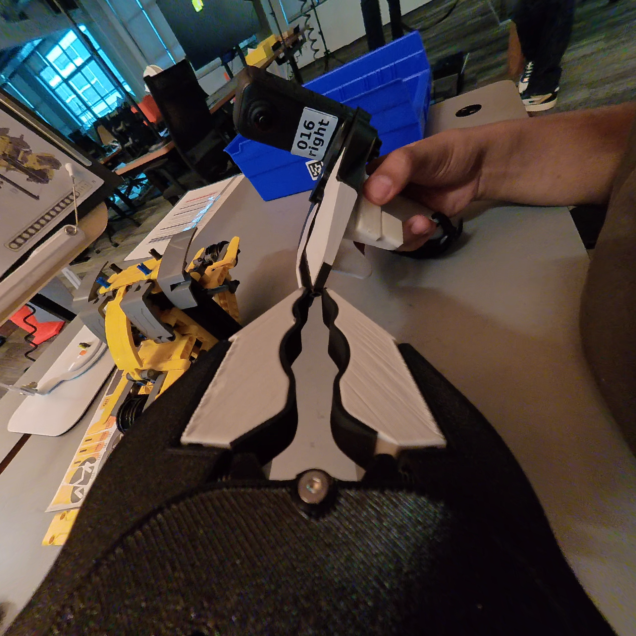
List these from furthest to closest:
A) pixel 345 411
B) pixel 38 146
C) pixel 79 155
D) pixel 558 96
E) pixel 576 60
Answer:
1. pixel 576 60
2. pixel 558 96
3. pixel 79 155
4. pixel 38 146
5. pixel 345 411

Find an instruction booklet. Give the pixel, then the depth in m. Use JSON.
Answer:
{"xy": [86, 464], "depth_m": 0.272}

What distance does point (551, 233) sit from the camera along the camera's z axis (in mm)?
225

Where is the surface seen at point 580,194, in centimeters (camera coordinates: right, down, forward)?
(21.6, -10.2, 21.9)

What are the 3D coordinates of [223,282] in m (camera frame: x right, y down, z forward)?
(-0.097, -0.036, 0.272)

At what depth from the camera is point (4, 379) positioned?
2264 mm

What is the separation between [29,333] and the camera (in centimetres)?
258.8

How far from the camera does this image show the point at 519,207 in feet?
0.835

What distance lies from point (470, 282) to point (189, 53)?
257.26 inches

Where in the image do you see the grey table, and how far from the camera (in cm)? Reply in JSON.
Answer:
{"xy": [482, 344], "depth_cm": 19.2}

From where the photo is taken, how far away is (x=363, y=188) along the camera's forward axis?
0.600 feet

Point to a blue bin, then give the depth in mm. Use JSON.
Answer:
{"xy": [378, 113], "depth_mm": 334}

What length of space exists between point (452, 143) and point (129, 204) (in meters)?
5.273

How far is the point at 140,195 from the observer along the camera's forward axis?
4417 millimetres

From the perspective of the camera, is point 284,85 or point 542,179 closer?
point 284,85

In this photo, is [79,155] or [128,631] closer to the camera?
[128,631]

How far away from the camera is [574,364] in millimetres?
164

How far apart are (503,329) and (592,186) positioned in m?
0.141

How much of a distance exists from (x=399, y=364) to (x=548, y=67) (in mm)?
2318

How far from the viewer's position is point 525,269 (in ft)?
0.702
